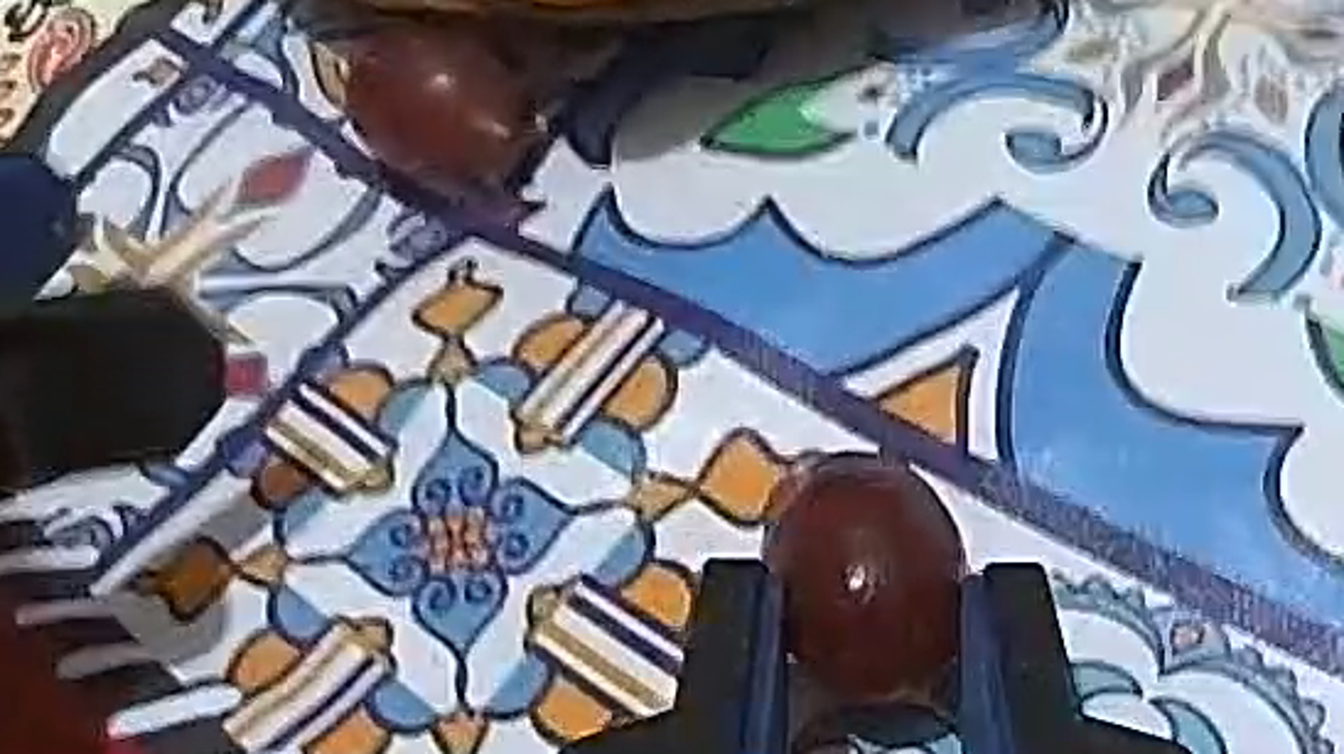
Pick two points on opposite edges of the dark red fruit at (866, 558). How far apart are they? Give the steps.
Physical size ≈ 2.1 cm
Edge pixels: (846, 457), (895, 703)
Size in pixels = √((895 − 846)² + (703 − 457)²) = 251 px
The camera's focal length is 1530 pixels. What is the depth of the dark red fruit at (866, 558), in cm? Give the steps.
Distance = focal length × physical size ÷ size in pixels = 1530 × 2.1 ÷ 251 = 12.8 cm
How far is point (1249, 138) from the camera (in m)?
0.16
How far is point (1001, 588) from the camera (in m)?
0.12
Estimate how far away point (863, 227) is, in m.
0.16
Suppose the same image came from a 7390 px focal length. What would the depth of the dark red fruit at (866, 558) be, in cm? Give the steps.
Distance = focal length × physical size ÷ size in pixels = 7390 × 2.1 ÷ 251 = 61.8 cm
